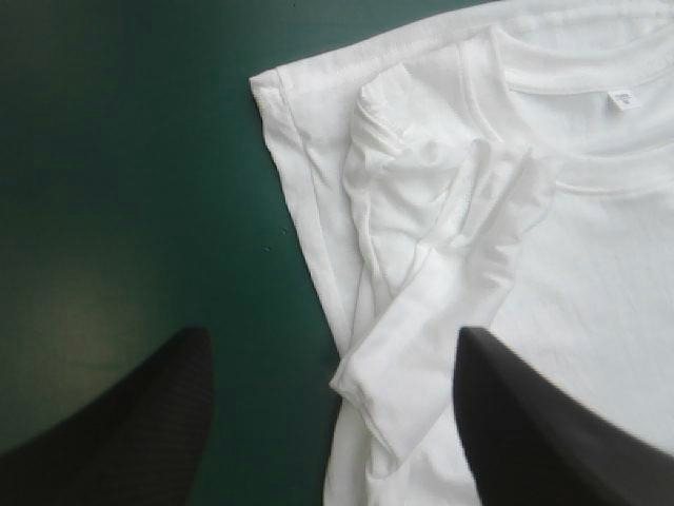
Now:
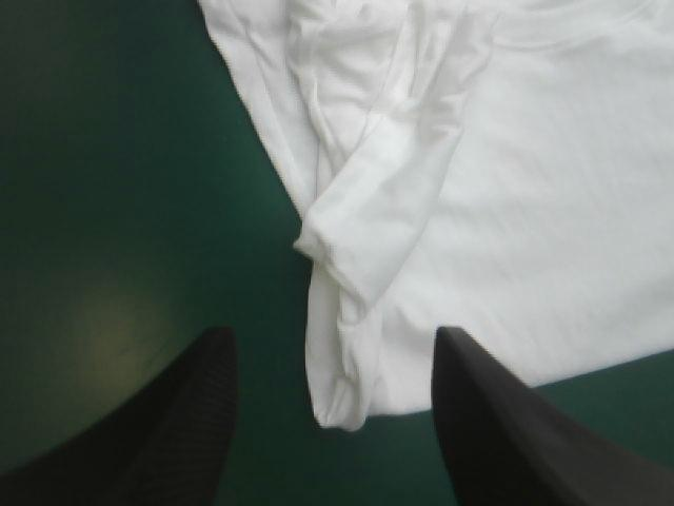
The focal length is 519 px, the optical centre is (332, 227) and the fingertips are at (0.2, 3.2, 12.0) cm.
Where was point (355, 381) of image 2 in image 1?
out of view
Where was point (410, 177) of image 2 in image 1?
[455, 325]
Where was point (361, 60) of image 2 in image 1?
[418, 193]
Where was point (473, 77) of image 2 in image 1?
[530, 226]
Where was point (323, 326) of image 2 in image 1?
[348, 465]
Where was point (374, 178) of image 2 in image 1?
[418, 320]
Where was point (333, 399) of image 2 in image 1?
out of view
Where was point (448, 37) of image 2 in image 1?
[508, 178]
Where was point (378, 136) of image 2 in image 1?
[426, 273]
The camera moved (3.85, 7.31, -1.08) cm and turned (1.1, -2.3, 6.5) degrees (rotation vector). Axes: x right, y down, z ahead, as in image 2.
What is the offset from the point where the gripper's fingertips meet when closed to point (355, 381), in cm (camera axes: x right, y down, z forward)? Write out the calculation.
Match in image 1: out of view, so can't triangulate
Depth by eye ≈ 26.5 cm
Right of the camera = (x − centre x) × depth / focal length = (355 − 332) × 26.5 / 519 = 1.2 cm
Down from the camera = (y − centre y) × depth / focal length = (381 − 227) × 26.5 / 519 = 7.9 cm
Offset = (right, down, depth) − fingertips = (1.2, 7.9, 26.5) − (0.2, 3.2, 12.0) = (1.0, 4.7, 14.5) cm
Is that point where the fingertips would close? no
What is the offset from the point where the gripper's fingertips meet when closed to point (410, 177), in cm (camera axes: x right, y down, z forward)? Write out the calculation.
Match in image 1: (455, 325)
Lens distortion: small
Without the rotation = (455, 325) rotated by (-1.1, 2.3, -6.5) degrees = (489, 320)
Parallax in y = 320 − 177 = 143 px
Pixels from centre = 320 − 227 = 93 px
Depth = (focal length × move down − pixels from centre × move ahead) / parallax = (519 × 7.31 − 93 × (-1.08)) / 143 = (3793.89 − (-100.44)) / 143 = 3894.33 / 143 = 27.2 cm
Right of the camera = (x − centre x) × depth / focal length = (410 − 332) × 27.2 / 519 = 4.1 cm
Down from the camera = (y − centre y) × depth / focal length = (177 − 227) × 27.2 / 519 = -2.6 cm
Offset = (right, down, depth) − fingertips = (4.1, -2.6, 27.2) − (0.2, 3.2, 12.0) = (3.9, -5.8, 15.2) cm
Is that point where the fingertips would close? no
